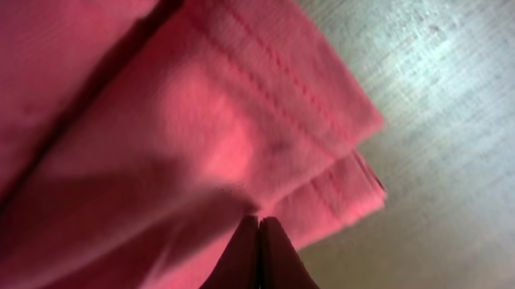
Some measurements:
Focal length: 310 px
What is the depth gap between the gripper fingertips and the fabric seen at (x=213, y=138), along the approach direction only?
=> Estimated 0.7 centimetres.
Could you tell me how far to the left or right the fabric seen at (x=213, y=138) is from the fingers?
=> Estimate: 1.3 centimetres to the left.
